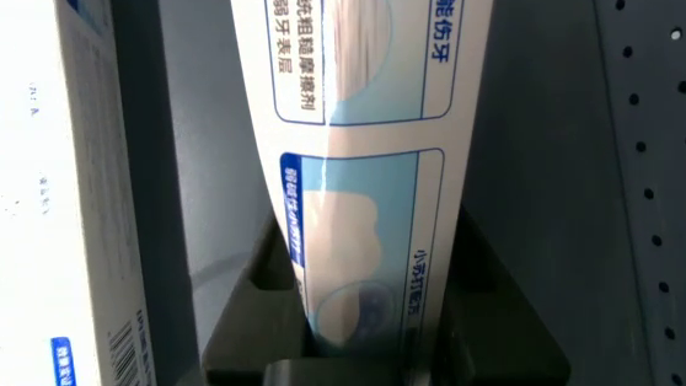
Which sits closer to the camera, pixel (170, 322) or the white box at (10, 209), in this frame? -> The white box at (10, 209).
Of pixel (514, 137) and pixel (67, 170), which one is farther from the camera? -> Pixel (514, 137).
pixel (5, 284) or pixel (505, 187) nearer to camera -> Pixel (5, 284).
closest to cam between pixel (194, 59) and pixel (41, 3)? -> Pixel (41, 3).
